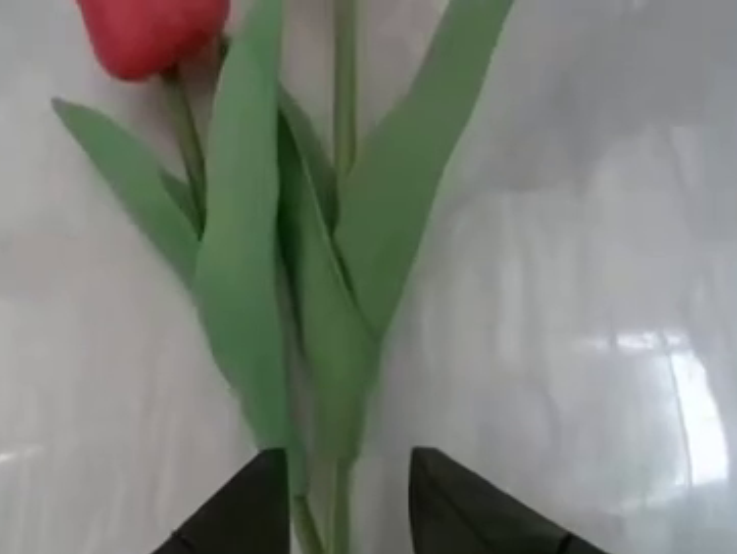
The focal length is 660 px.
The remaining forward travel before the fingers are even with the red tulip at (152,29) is 5.6 cm.
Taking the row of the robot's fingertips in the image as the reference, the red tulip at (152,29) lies above it.
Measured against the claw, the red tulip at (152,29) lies left.
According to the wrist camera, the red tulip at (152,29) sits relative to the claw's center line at 7.4 cm up.
